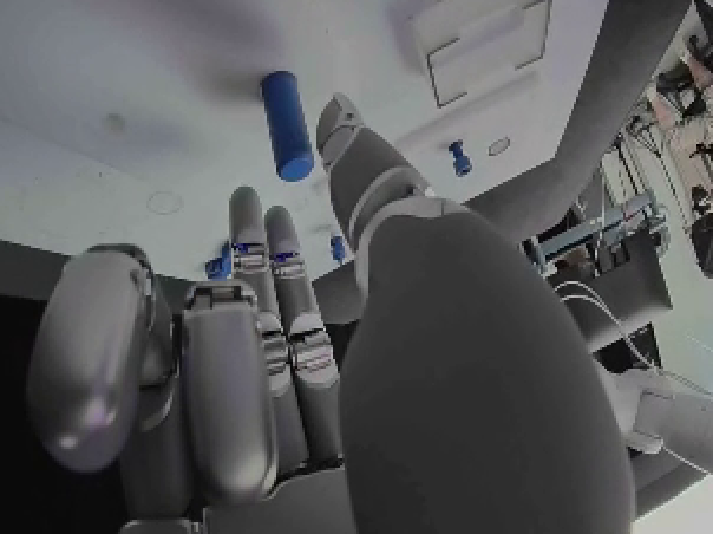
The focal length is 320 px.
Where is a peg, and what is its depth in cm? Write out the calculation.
Position in the image: (289, 124)
Opposite edges: (276, 71), (298, 180)
Span in pixels = √((298 − 276)² + (180 − 71)²) = 111 px
Physical span ≈ 4.5 cm
Depth = focal length × physical span ÷ span in pixels = 320 × 4.5 ÷ 111 = 13.0 cm
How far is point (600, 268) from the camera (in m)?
1.24
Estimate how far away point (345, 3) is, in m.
0.12
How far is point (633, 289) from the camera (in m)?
1.14
